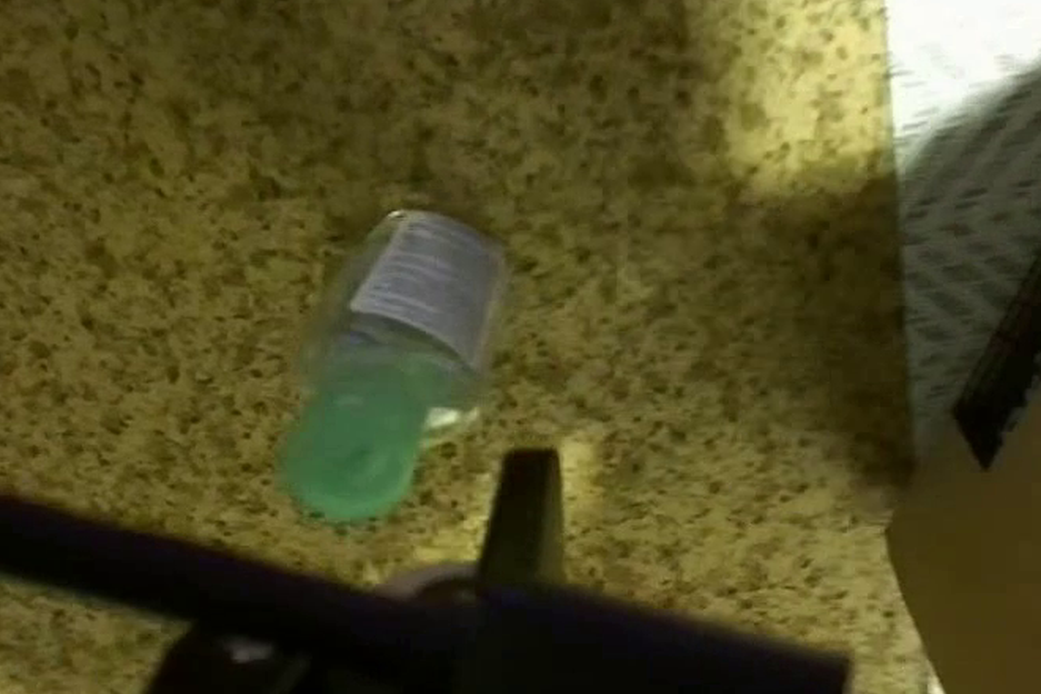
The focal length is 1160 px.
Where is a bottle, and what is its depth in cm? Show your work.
Pixel: (396, 355)
Endpoints: (310, 342), (480, 399)
Size in pixels = √((480 − 310)² + (399 − 342)²) = 179 px
Real size ≈ 3.6 cm
Distance = focal length × real size / size in pixels = 1160 × 3.6 / 179 = 23.3 cm
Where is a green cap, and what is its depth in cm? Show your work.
Pixel: (355, 434)
Endpoints: (331, 519), (378, 354)
Size in pixels = √((378 − 331)² + (519 − 354)²) = 172 px
Real size ≈ 3.3 cm
Distance = focal length × real size / size in pixels = 1160 × 3.3 / 172 = 22.3 cm
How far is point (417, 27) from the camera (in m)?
0.283
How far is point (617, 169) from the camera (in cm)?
29.9
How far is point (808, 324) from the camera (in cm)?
31.8
